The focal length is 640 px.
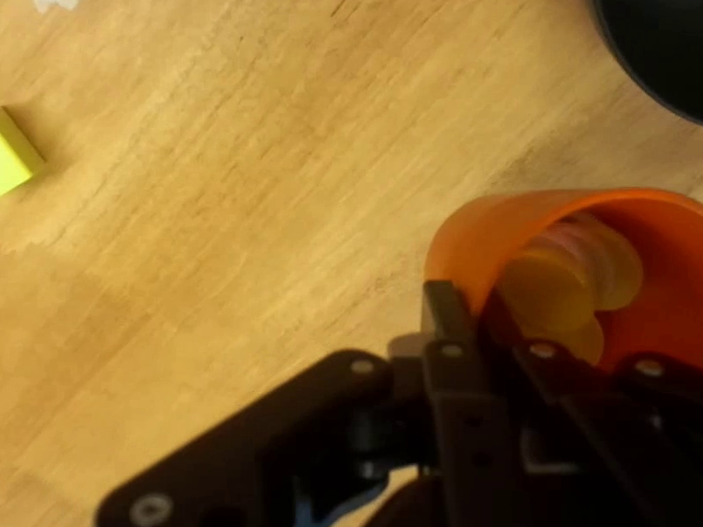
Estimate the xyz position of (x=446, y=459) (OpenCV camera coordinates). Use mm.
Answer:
(13, 27, 90)

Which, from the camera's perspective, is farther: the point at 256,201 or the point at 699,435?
the point at 256,201

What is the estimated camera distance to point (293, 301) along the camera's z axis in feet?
1.192

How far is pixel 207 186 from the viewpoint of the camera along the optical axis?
1.085 ft

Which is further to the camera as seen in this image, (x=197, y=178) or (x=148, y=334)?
(x=148, y=334)

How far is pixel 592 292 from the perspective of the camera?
0.669ft

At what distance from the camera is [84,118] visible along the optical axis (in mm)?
312

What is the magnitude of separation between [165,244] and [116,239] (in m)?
0.026

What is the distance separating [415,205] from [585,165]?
3.52 inches

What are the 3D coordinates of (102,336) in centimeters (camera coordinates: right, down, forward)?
(-14.6, 4.3, 37.2)

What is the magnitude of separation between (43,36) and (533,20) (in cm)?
22.8

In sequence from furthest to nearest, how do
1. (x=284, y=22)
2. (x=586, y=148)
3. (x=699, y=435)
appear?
(x=586, y=148) > (x=284, y=22) > (x=699, y=435)

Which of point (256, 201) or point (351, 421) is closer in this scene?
point (351, 421)

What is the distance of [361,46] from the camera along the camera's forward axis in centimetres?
30.0

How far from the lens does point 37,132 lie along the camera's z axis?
31.5cm

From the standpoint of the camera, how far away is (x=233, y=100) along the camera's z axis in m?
0.310

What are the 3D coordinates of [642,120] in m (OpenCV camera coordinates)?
(0.145, -0.072, 0.321)

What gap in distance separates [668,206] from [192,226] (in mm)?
241

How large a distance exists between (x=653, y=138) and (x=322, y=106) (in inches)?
6.62

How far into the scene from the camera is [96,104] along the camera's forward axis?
12.17 inches

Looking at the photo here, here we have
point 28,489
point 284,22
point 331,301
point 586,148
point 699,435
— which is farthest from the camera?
point 28,489

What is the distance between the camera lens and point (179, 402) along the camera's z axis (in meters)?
0.395

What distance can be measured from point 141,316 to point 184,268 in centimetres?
4.2
